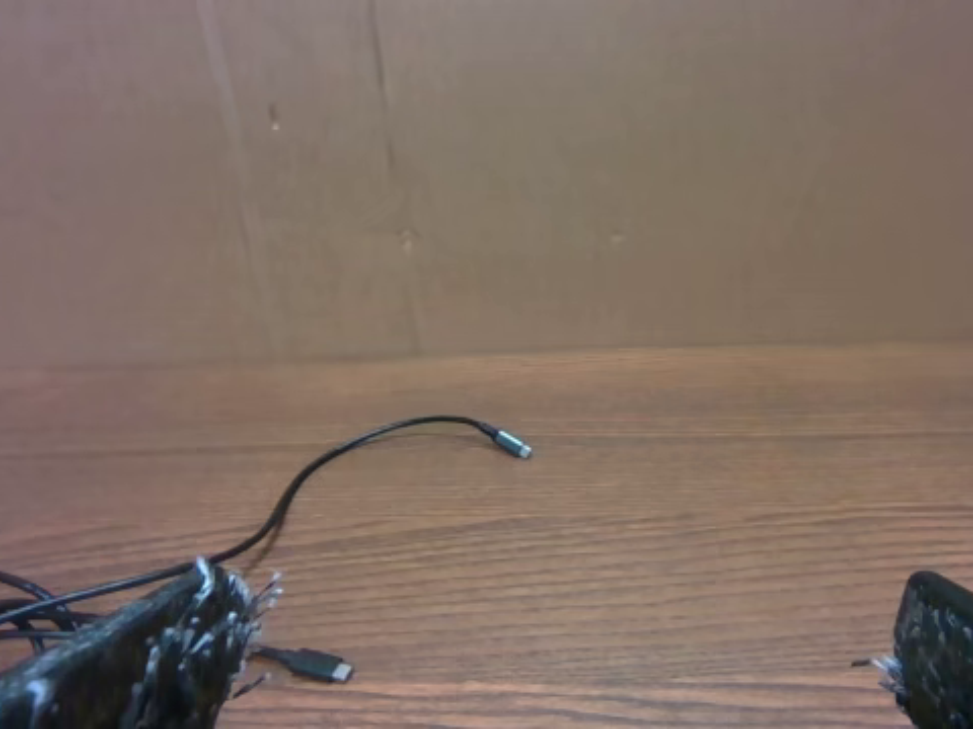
> How close are the fingertips to the silver-tipped connector seen at (507, 438), distance-wise? [inches] A rough figure will do. Spell it out.
Fifteen inches.
